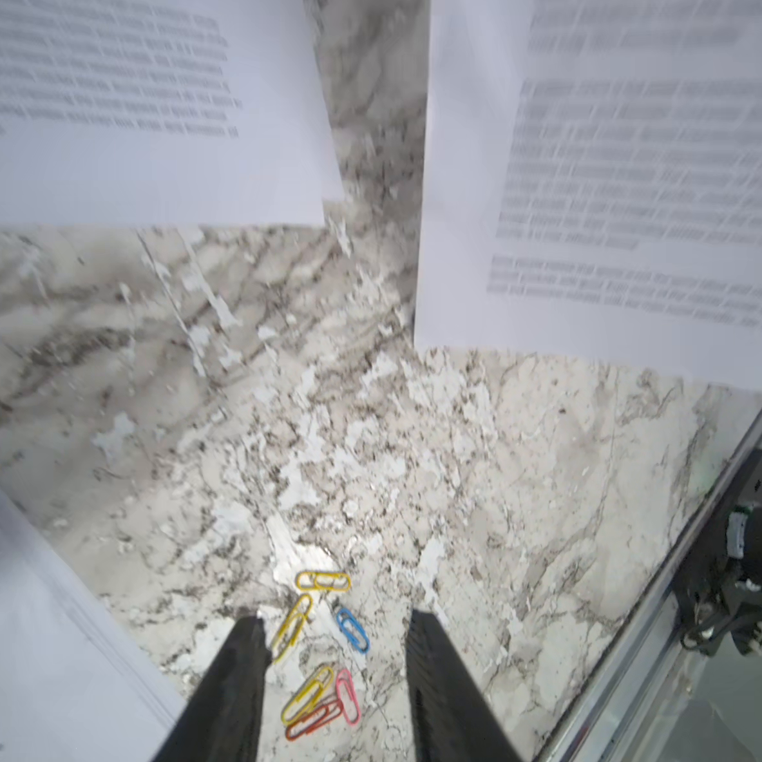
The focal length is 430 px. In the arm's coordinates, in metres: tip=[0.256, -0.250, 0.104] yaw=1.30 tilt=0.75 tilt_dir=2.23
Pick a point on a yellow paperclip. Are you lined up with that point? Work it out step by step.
Yellow paperclip: at (315, 685)
Where the gripper would land, going straight down: (217, 546)
Offset right in the image: about 0.045 m
Offset up in the image: about -0.060 m
Image right, in the arm's axes = (cos(yaw), sin(yaw)) = (cos(1.30), sin(1.30)) = (0.267, 0.964)
Image up, in the arm's axes = (-sin(yaw), cos(yaw)) = (-0.964, 0.267)
Move = offset right * image right + offset up * image up = 0.045 * (0.267, 0.964) + (-0.060) * (-0.964, 0.267) = (0.070, 0.027) m
Target = tip + move = (0.256, -0.250) + (0.070, 0.027) = (0.326, -0.223) m
Length of the move = sqrt(0.070^2 + 0.027^2) = 0.075 m
Lined up (within 0.02 m)? 0.075 >= 0.02, so no
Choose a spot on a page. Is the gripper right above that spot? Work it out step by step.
Page: at (684, 157)
Where the gripper would land, going straight down: (217, 546)
Offset right in the image: about 0.119 m
Offset up in the image: about 0.126 m
Image right, in the arm's axes = (cos(yaw), sin(yaw)) = (cos(1.30), sin(1.30)) = (0.267, 0.964)
Image up, in the arm's axes = (-sin(yaw), cos(yaw)) = (-0.964, 0.267)
Move = offset right * image right + offset up * image up = 0.119 * (0.267, 0.964) + 0.126 * (-0.964, 0.267) = (-0.090, 0.148) m
Target = tip + move = (0.256, -0.250) + (-0.090, 0.148) = (0.166, -0.102) m
Length of the move = sqrt((-0.090)^2 + 0.148^2) = 0.173 m
Lined up (within 0.02 m)? 0.173 >= 0.02, so no
